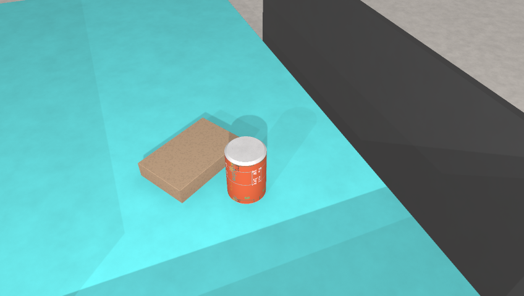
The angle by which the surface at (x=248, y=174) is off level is 90 deg.
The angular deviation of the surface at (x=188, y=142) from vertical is 90 deg.
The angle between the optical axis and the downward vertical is 47 deg.
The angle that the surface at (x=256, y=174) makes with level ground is 90 deg.
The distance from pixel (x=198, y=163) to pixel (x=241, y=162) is 134 millimetres.
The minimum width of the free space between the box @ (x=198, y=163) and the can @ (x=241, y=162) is 37 millimetres.
